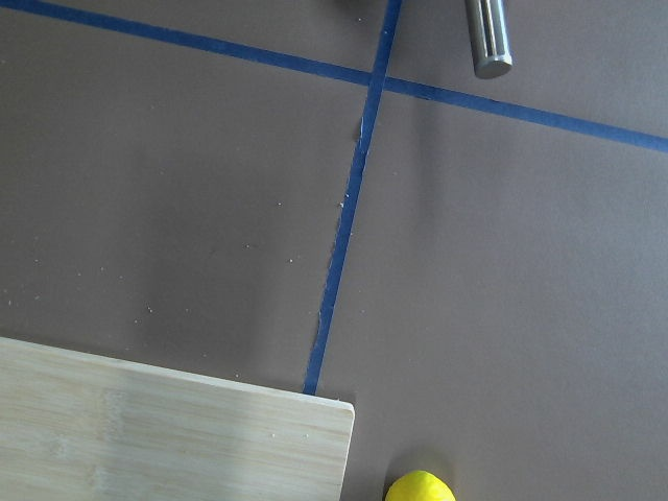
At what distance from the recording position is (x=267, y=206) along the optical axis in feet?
1.195

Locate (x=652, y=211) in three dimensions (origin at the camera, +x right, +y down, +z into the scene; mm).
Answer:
(242, -29, 367)

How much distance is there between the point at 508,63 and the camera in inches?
9.66

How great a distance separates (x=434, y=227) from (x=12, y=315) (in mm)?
326

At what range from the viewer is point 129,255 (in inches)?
14.34

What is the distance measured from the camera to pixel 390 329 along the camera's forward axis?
366 millimetres

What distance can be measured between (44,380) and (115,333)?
5.8cm

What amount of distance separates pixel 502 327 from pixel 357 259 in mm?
122

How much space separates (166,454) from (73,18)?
1.090ft

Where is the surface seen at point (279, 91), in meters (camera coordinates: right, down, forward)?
(-0.042, -0.119, 0.363)

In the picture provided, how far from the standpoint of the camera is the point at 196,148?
36.3 centimetres

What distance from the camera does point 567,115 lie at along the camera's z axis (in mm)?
365

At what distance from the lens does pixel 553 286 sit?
367mm

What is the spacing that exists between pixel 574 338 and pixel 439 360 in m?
0.104

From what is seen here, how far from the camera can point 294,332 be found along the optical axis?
0.366 m

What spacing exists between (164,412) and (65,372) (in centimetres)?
7.8

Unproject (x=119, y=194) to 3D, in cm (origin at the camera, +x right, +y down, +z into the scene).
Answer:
(-16.2, -4.1, 36.3)

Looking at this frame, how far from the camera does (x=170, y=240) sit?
0.364 m
